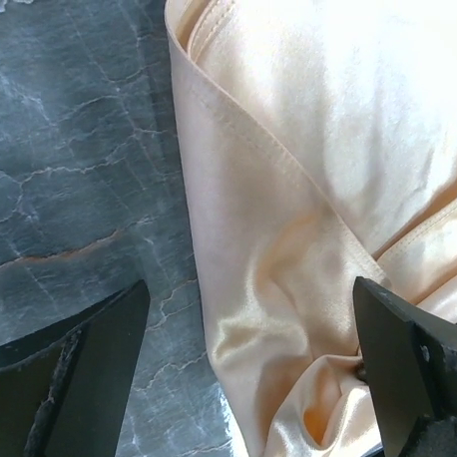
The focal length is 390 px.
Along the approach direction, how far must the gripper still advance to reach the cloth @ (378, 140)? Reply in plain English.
Along the gripper's pointing direction, the cloth @ (378, 140) lies ahead of the fingertips by 2.8 inches.
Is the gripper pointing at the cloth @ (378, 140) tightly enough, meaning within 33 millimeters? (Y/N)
N
